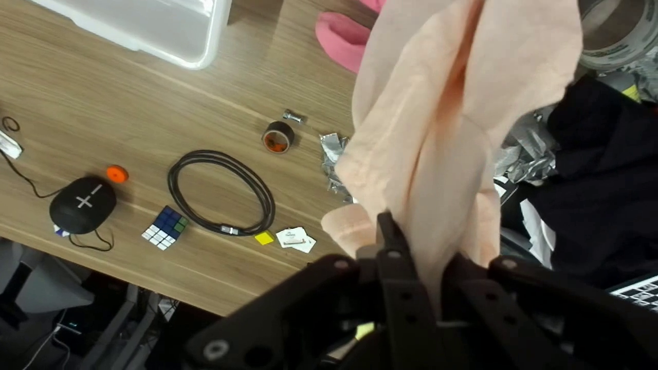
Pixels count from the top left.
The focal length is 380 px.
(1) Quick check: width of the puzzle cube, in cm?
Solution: 6.6
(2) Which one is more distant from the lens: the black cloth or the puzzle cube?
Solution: puzzle cube
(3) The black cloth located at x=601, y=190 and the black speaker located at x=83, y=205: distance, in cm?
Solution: 88.9
